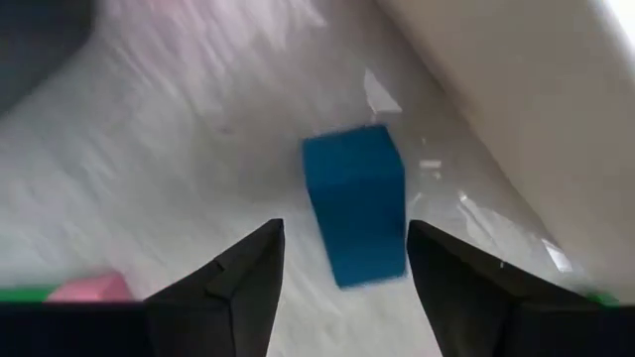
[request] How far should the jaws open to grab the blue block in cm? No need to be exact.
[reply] 3 centimetres
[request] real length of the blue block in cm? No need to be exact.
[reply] 6 centimetres
